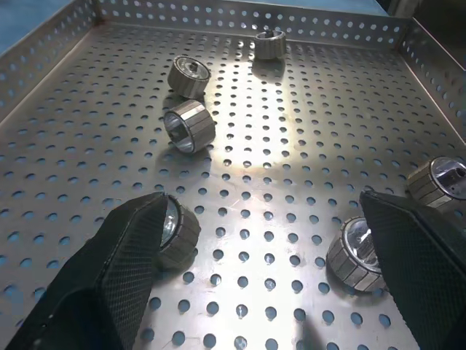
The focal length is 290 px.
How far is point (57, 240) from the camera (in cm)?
16.2
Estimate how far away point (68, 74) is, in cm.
27.2
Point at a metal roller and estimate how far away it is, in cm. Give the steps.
Pixel: (190, 125)
Endpoints: (178, 106), (202, 148)
Apparent size = √((202 − 178)² + (148 − 106)²) = 48 px
Real size ≈ 3.3 cm
Depth = focal length × real size ÷ apparent size = 290 × 3.3 ÷ 48 = 19.9 cm
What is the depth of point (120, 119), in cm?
23.4
